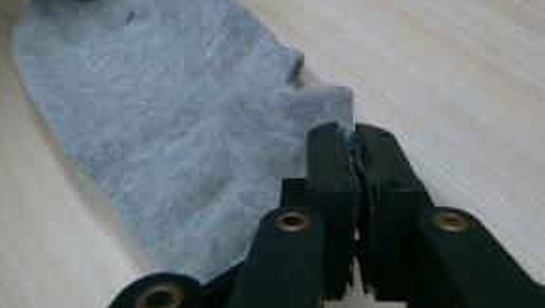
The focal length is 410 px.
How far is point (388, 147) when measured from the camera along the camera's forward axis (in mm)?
87

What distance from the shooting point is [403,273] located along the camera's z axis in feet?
0.247

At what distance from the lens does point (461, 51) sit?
15.2cm

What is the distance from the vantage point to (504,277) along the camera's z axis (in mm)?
54

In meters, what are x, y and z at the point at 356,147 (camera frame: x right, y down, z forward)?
(0.020, -0.002, 0.094)

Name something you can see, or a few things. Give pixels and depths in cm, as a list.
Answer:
- sock [156, 104]: 15.7 cm

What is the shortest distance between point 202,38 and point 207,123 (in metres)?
0.040

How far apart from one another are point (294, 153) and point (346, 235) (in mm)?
46

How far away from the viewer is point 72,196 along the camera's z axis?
0.515ft

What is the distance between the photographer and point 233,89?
0.147m

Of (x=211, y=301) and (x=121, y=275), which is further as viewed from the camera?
(x=121, y=275)

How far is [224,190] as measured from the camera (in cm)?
12.6

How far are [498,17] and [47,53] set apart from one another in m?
0.187

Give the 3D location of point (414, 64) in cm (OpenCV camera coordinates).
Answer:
(5.6, -3.5, 15.4)

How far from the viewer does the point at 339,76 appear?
6.22 inches

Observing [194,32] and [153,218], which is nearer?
[153,218]

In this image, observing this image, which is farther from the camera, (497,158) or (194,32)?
(194,32)

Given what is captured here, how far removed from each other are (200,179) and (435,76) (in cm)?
9.5
